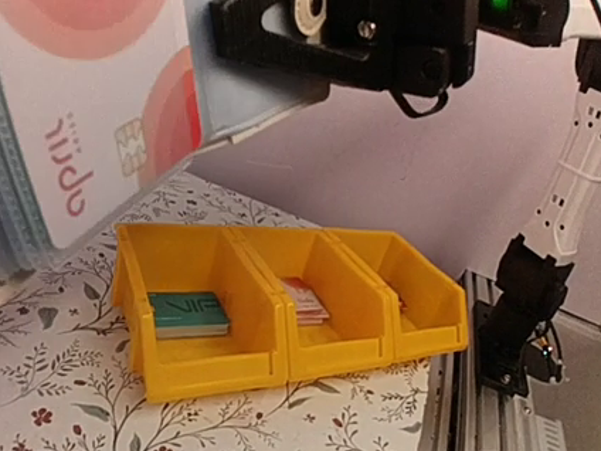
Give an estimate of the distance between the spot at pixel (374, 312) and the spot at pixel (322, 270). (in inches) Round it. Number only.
4
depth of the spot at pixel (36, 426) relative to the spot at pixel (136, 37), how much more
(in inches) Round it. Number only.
8
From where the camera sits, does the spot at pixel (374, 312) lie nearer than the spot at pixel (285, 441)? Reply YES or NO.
NO
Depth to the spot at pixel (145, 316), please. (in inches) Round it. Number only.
13
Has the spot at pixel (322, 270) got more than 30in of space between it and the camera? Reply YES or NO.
NO
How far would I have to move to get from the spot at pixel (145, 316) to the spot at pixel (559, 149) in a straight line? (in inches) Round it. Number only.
26
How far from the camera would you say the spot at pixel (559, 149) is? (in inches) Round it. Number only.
27
